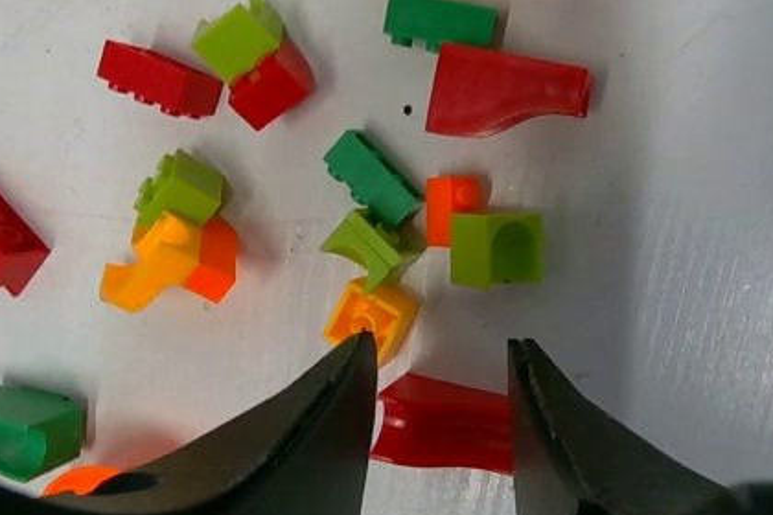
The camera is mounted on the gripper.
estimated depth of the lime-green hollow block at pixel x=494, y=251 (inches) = 6.1
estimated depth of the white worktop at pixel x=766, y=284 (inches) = 6.1
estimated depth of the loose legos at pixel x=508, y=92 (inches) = 5.9
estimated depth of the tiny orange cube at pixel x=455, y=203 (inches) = 6.3
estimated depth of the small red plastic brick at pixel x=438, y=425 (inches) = 6.5
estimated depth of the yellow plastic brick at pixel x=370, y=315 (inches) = 6.6
